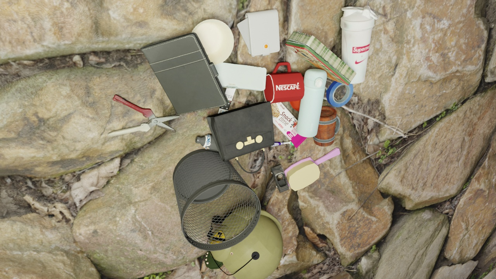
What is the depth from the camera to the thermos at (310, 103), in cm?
106.3
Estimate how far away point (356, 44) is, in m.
1.015
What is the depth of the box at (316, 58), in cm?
102.8
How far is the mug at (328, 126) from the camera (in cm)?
117.5
